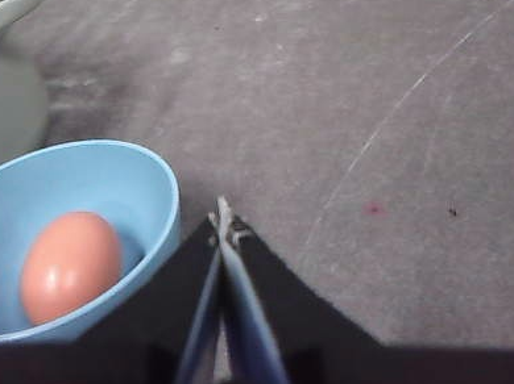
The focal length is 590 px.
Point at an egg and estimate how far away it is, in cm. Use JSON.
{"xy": [74, 258], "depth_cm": 26.0}
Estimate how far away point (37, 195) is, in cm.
30.4
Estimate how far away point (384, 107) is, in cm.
37.3
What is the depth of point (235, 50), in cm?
48.0
